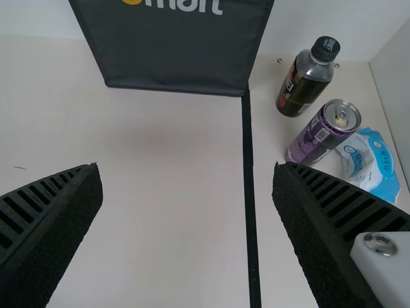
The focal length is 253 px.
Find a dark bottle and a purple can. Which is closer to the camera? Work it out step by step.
Dark bottle: pixel (306, 80), depth ~ 43.0 cm
Purple can: pixel (321, 133), depth ~ 36.7 cm
Compare the depths: 36.7 < 43.0
Answer: purple can
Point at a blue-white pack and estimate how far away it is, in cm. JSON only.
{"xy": [371, 163], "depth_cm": 42.2}
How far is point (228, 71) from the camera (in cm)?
48.4
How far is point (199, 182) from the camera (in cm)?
45.3
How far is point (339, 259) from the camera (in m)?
0.064
